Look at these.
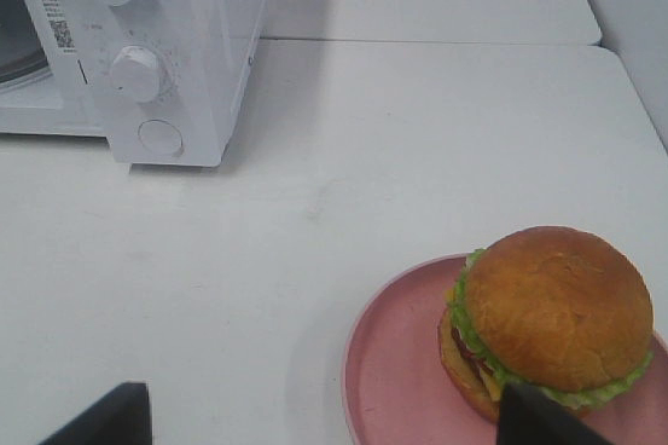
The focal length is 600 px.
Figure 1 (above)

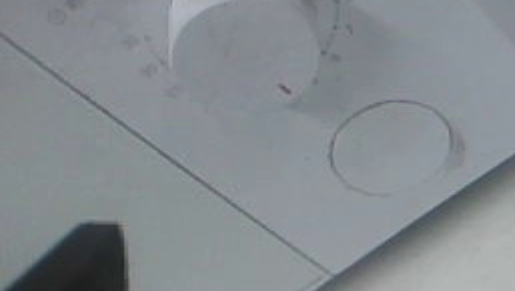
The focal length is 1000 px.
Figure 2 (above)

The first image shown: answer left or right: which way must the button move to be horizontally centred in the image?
right

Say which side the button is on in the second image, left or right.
right

